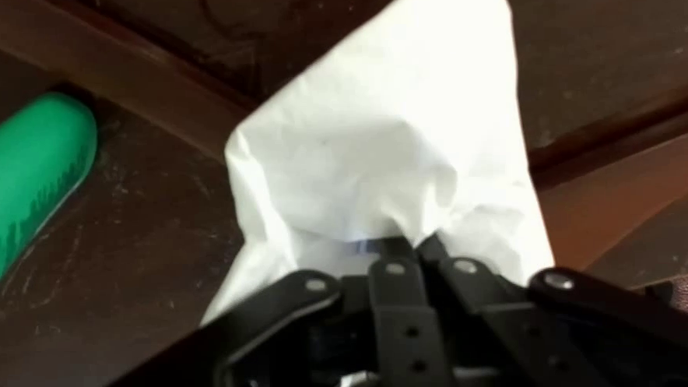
**What distance is the spot at pixel x=453, y=38 from the camera at?**
The spot at pixel x=453, y=38 sits about 135 millimeters away.

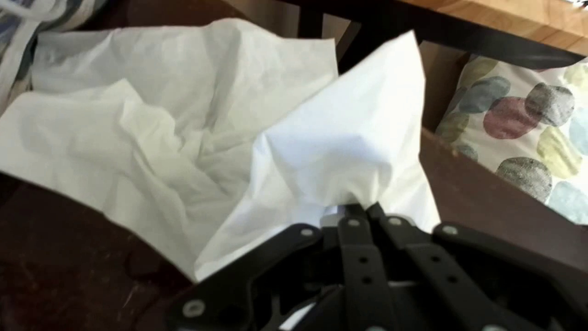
**What distance is the spot at pixel x=67, y=84 from the camera at?**
The spot at pixel x=67, y=84 sits about 187 millimeters away.

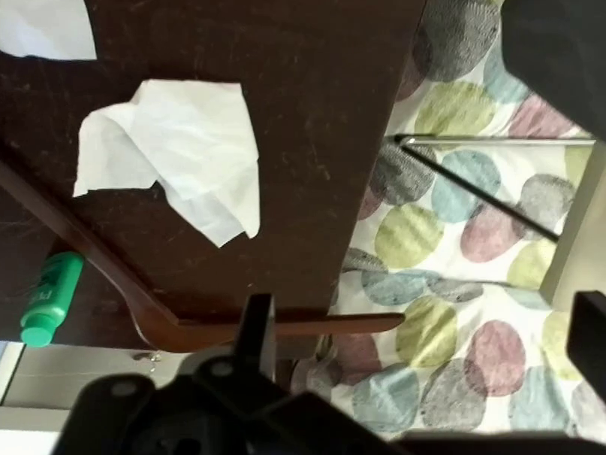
**What distance is the spot at pixel x=140, y=187 from the camera at?**
The spot at pixel x=140, y=187 sits about 466 millimeters away.

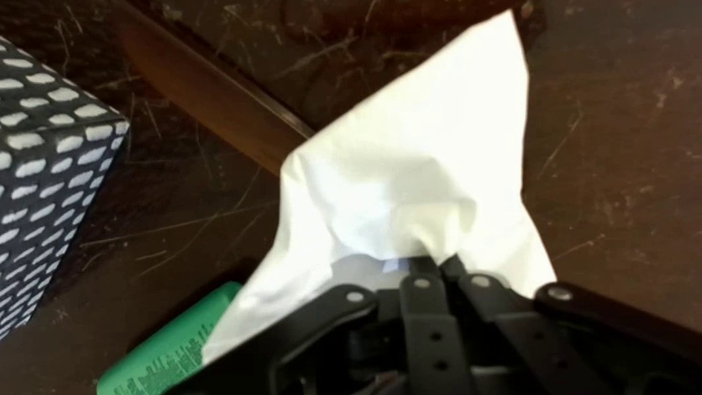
**What distance is the spot at pixel x=680, y=310 from the camera at?**
The spot at pixel x=680, y=310 sits about 194 millimeters away.

